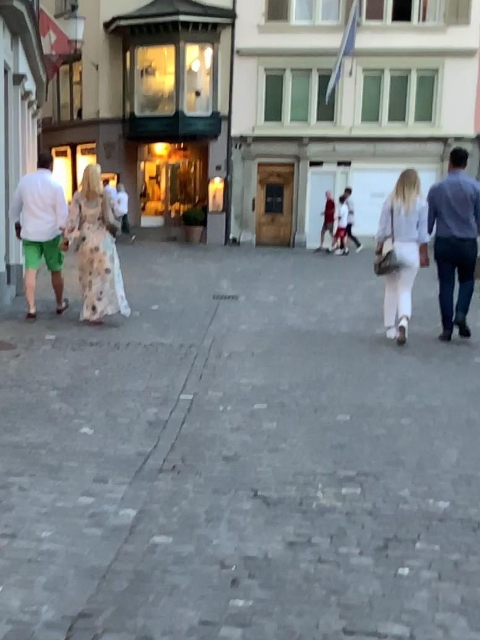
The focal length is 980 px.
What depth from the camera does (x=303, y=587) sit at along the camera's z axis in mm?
3380

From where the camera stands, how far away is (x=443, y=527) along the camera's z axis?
4032mm

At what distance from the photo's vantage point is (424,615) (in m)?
3.16

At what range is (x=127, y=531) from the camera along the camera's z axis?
3939mm

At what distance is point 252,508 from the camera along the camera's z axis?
424 centimetres
